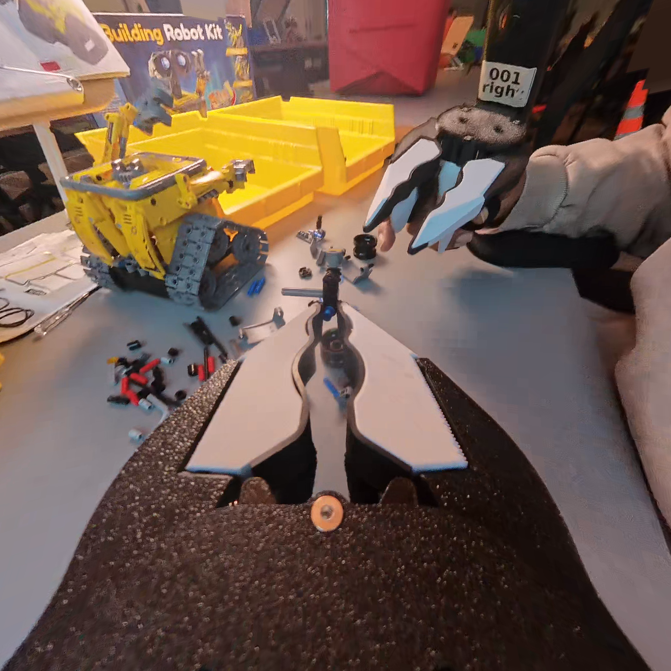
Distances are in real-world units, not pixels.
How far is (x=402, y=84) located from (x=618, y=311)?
915 millimetres

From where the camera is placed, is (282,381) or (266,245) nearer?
(282,381)

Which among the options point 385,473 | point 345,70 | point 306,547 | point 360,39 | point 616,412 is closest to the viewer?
point 306,547

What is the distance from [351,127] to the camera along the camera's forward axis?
0.59 meters

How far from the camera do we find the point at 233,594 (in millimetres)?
43

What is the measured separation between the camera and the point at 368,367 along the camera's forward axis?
0.09m

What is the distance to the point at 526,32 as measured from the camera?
0.604ft

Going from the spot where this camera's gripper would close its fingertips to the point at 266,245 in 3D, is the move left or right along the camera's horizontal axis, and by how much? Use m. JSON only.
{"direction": "left", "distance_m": 0.087}

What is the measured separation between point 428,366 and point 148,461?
8.2cm

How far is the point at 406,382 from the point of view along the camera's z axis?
0.09 metres

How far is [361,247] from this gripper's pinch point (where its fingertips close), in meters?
0.22

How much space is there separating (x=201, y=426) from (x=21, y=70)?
1.275 ft

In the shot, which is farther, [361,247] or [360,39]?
[360,39]

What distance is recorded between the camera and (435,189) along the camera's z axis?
25.7cm

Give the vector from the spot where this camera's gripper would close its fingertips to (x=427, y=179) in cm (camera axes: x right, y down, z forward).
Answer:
(7.6, -11.4, 8.0)

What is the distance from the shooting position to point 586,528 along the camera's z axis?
0.16m

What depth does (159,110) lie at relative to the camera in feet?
0.83

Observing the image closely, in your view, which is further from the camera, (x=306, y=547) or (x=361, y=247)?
(x=361, y=247)

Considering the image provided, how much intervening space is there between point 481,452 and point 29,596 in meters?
0.23

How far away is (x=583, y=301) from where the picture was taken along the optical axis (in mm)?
323

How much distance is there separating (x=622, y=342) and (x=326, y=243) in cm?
33.2

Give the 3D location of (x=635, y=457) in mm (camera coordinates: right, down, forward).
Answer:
(200, 81, 188)

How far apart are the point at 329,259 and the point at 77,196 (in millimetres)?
247

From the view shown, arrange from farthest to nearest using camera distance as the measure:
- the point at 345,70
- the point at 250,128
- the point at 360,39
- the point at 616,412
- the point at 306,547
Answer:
the point at 345,70 > the point at 360,39 > the point at 250,128 > the point at 616,412 > the point at 306,547

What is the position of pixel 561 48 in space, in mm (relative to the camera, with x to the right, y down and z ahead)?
(1905, -2424, 2377)

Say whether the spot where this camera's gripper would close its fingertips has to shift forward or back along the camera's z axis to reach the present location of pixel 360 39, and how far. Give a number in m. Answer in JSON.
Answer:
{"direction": "forward", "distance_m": 0.646}

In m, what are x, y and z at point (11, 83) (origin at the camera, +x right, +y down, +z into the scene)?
(-0.285, -0.221, 0.247)
